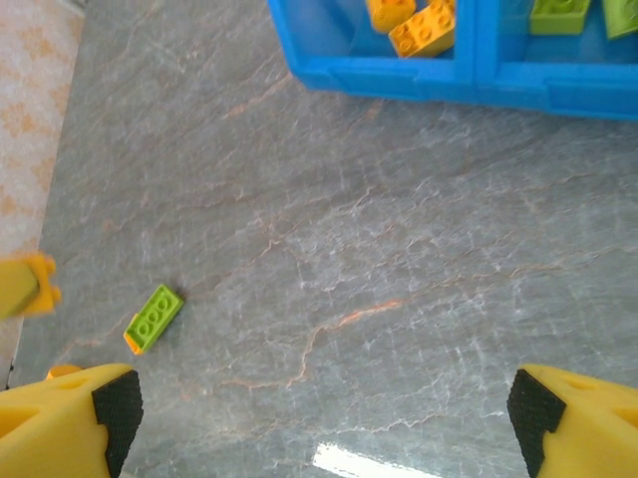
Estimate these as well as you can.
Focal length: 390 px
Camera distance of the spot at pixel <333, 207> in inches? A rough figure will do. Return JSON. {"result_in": 13}
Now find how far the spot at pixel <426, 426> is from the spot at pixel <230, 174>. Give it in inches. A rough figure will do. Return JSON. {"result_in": 12}
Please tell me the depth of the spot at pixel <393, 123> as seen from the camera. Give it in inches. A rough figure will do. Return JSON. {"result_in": 13}
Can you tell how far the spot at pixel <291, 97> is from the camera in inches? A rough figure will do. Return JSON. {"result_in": 15}
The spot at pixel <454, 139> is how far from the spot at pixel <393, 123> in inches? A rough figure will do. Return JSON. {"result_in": 2}
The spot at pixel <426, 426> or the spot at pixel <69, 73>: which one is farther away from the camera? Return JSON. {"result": "spot at pixel <69, 73>"}
